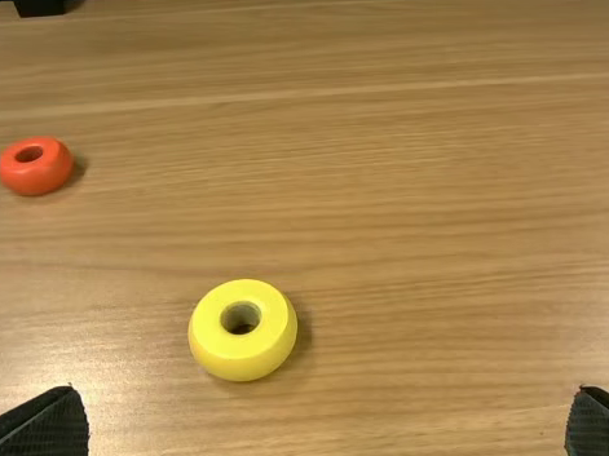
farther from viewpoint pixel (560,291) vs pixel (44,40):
pixel (44,40)
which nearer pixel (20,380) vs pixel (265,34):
pixel (20,380)
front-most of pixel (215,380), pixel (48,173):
pixel (215,380)
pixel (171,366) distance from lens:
9.2in
